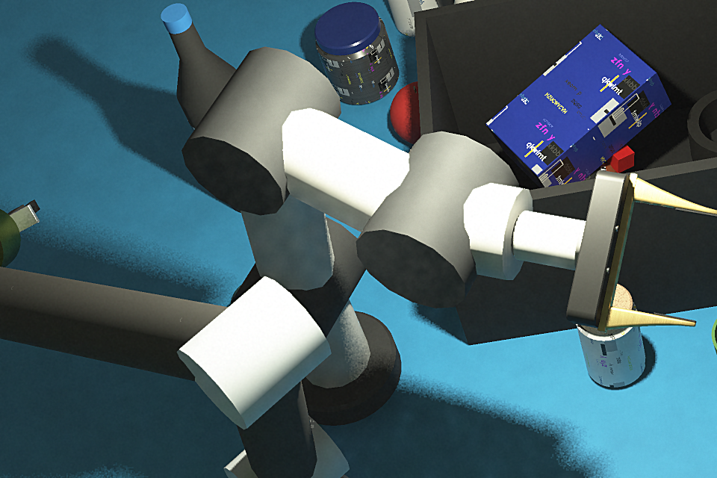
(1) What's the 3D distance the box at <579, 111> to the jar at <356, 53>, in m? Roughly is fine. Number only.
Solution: 0.4
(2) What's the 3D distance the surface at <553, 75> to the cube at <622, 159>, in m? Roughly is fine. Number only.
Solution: 0.1
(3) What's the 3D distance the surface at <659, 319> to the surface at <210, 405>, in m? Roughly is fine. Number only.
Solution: 0.6
